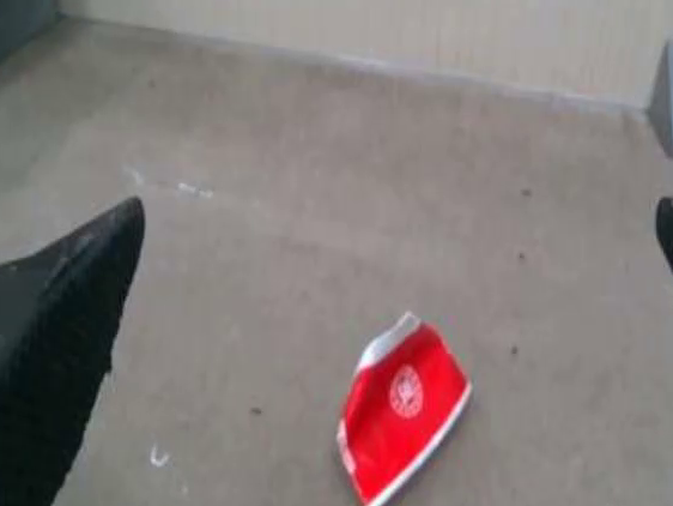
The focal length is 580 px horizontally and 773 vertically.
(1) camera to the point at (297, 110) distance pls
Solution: It's 40.3 in away.
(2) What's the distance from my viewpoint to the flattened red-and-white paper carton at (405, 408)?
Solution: 22.3 in.
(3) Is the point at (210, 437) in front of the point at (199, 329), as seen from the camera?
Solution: Yes
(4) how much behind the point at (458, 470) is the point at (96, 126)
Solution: The gap is 16.6 in.
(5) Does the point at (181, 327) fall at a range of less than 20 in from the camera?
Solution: No
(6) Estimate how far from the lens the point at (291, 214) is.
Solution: The depth is 31.8 in.
